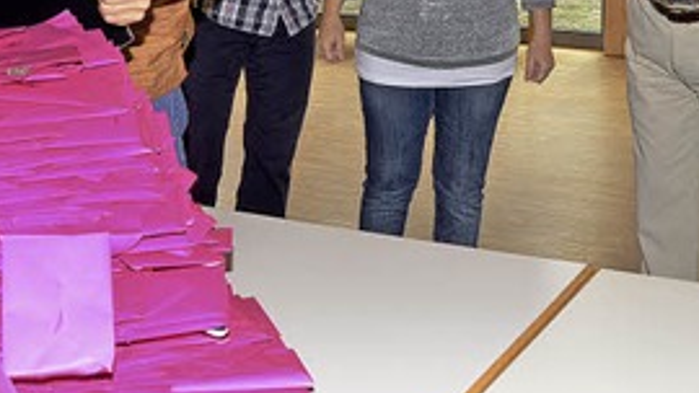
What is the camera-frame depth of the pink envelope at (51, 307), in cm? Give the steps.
Opposite edges: (58, 234), (58, 377)
True span across the view ≈ 14.5 cm
Span in pixels = 377 − 234 = 143 px
Focal length ≈ 1310 px
Depth = focal length × true span / span in pixels = 1310 × 14.5 / 143 = 132.8 cm
